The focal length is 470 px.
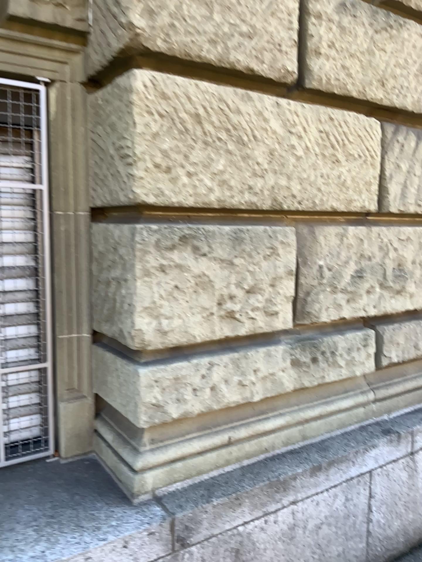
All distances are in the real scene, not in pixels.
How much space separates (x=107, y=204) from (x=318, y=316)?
3.56 feet

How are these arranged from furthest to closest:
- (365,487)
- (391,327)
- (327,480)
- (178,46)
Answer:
(391,327) > (365,487) > (327,480) > (178,46)

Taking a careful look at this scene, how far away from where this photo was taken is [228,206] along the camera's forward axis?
1870 millimetres

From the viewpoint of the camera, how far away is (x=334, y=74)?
206 centimetres

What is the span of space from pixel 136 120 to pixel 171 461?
49.1 inches

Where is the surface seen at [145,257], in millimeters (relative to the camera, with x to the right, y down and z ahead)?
(-221, -61, 1584)

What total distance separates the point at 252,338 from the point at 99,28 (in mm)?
1294

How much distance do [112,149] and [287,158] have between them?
0.74 meters

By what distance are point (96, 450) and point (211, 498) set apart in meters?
0.50

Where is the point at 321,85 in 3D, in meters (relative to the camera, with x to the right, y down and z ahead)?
(0.48, -0.83, 2.04)

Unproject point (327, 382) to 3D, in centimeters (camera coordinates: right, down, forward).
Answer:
(57, 52, 227)

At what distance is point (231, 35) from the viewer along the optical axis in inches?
67.6

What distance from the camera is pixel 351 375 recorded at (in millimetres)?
2369

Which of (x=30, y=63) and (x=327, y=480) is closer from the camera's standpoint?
(x=30, y=63)

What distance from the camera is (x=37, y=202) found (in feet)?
6.04

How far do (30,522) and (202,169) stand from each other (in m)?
1.32

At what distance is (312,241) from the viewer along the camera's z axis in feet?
6.90

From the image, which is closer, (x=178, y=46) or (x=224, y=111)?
(x=178, y=46)

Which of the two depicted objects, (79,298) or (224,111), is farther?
(79,298)

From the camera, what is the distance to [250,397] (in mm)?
2010

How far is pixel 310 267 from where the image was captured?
6.88 feet

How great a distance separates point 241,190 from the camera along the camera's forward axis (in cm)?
183

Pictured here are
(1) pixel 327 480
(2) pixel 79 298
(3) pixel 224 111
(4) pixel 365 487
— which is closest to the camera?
(3) pixel 224 111
